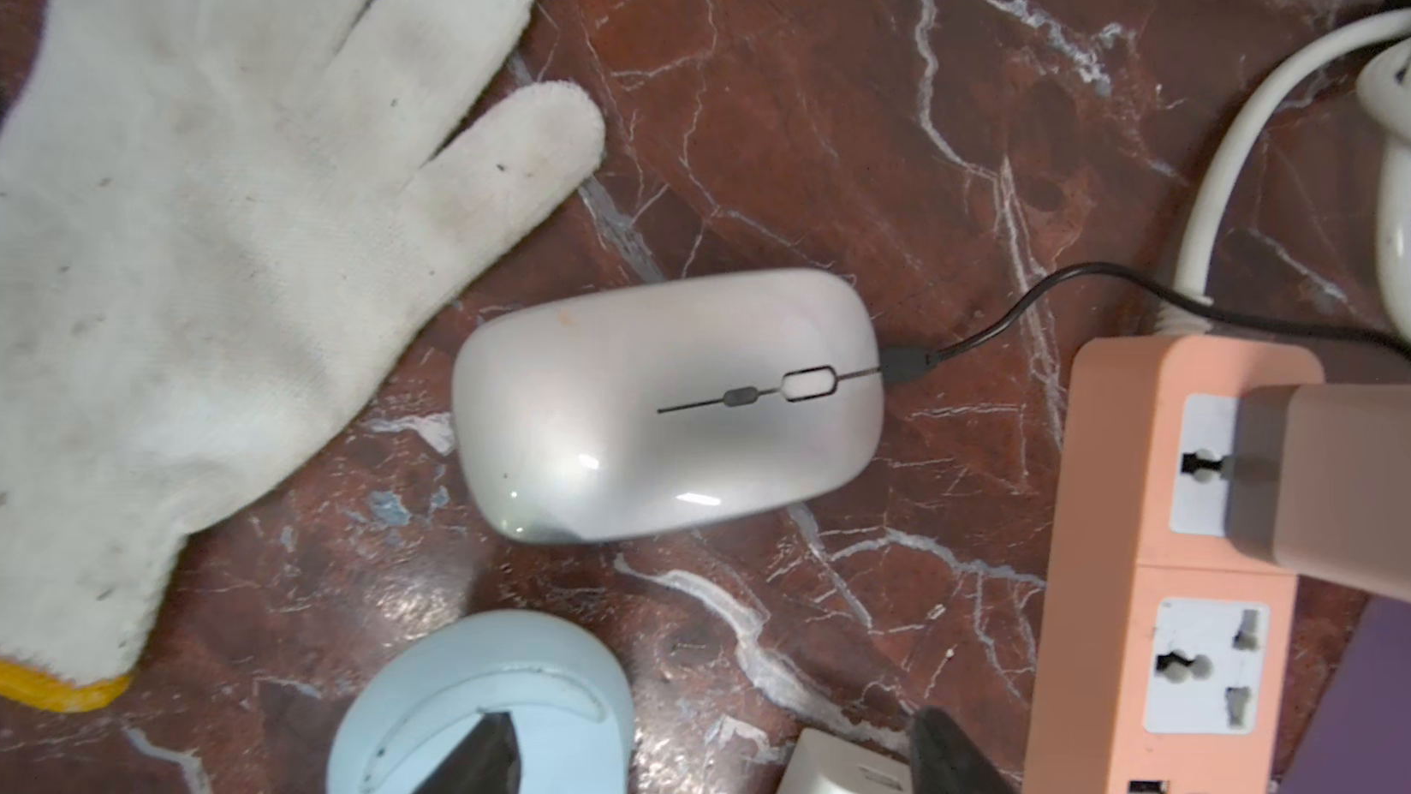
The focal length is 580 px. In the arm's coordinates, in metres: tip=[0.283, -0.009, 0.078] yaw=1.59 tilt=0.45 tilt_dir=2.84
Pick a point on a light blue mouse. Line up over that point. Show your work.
Light blue mouse: at (556, 791)
Where the gripper would land: (677, 594)
Error right in the picture ≈ -0.030 m
Error up in the picture ≈ -0.026 m
Picture right, in the arm's axes = (cos(yaw), sin(yaw)) = (cos(1.59), sin(1.59)) = (-0.019, 1.000)
Picture up, in the arm's axes = (-sin(yaw), cos(yaw)) = (-1.000, -0.019)
Move = error right × picture right + error up × picture up = -0.030 × (-0.019, 1.000) + (-0.026) × (-1.000, -0.019) = (0.027, -0.030) m
New position = tip + move = (0.283, -0.009) + (0.027, -0.030) = (0.310, -0.039) m
Distance to move = √(0.027² + (-0.030)²) = 0.040 m
Lined up before the move (within 0.02 m)? 0.040 ≥ 0.02, so no
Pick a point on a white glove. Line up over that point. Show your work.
White glove: at (164, 259)
Where the gripper would land: (677, 594)
Error right in the picture ≈ -0.119 m
Error up in the picture ≈ 0.083 m
Picture right, in the arm's axes = (cos(yaw), sin(yaw)) = (cos(1.59), sin(1.59)) = (-0.019, 1.000)
Picture up, in the arm's axes = (-sin(yaw), cos(yaw)) = (-1.000, -0.019)
Move = error right × picture right + error up × picture up = -0.119 × (-0.019, 1.000) + 0.083 × (-1.000, -0.019) = (-0.081, -0.121) m
New position = tip + move = (0.283, -0.009) + (-0.081, -0.121) = (0.202, -0.130) m
Distance to move = √((-0.081)² + (-0.121)²) = 0.146 m
Lined up before the move (within 0.02 m)? 0.146 ≥ 0.02, so no
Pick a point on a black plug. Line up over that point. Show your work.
Black plug: at (905, 367)
Where the gripper would land: (677, 594)
Error right in the picture ≈ 0.063 m
Error up in the picture ≈ 0.061 m
Picture right, in the arm's axes = (cos(yaw), sin(yaw)) = (cos(1.59), sin(1.59)) = (-0.019, 1.000)
Picture up, in the arm's axes = (-sin(yaw), cos(yaw)) = (-1.000, -0.019)
Move = error right × picture right + error up × picture up = 0.063 × (-0.019, 1.000) + 0.061 × (-1.000, -0.019) = (-0.062, 0.062) m
New position = tip + move = (0.283, -0.009) + (-0.062, 0.062) = (0.221, 0.053) m
Distance to move = √((-0.062)² + 0.062²) = 0.088 m
Lined up before the move (within 0.02 m)? 0.088 ≥ 0.02, so no
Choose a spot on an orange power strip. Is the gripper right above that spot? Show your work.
Orange power strip: at (1167, 579)
Where the gripper would land: (677, 594)
Error right in the picture ≈ 0.123 m
Error up in the picture ≈ 0.009 m
Picture right, in the arm's axes = (cos(yaw), sin(yaw)) = (cos(1.59), sin(1.59)) = (-0.019, 1.000)
Picture up, in the arm's axes = (-sin(yaw), cos(yaw)) = (-1.000, -0.019)
Move = error right × picture right + error up × picture up = 0.123 × (-0.019, 1.000) + 0.009 × (-1.000, -0.019) = (-0.011, 0.123) m
New position = tip + move = (0.283, -0.009) + (-0.011, 0.123) = (0.272, 0.114) m
Distance to move = √((-0.011)² + 0.123²) = 0.123 m
Lined up (within 0.02 m)? 0.123 ≥ 0.02, so no
